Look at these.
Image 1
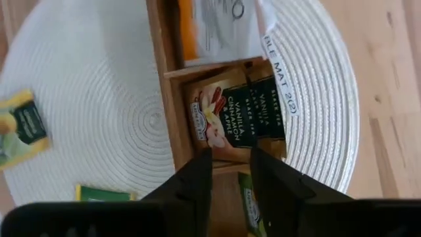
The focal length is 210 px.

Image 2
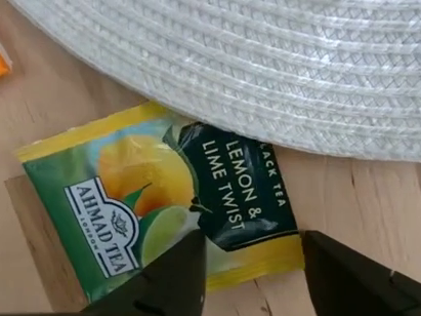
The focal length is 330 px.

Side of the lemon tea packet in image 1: left.
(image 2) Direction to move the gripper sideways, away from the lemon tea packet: right.
